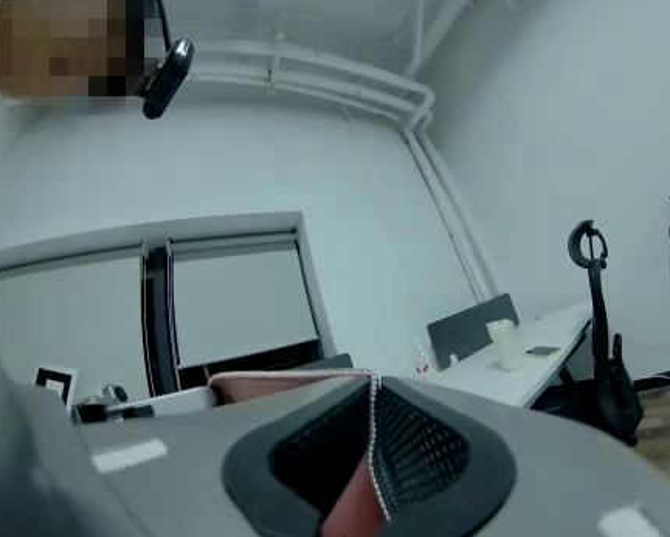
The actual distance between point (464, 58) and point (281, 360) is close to 2750 mm.
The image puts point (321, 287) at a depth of 1113 mm.
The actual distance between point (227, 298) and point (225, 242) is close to 303 mm.
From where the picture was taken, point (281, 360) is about 1156 mm away.
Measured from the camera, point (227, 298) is 1149 mm away.
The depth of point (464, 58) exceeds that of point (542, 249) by 249 mm.
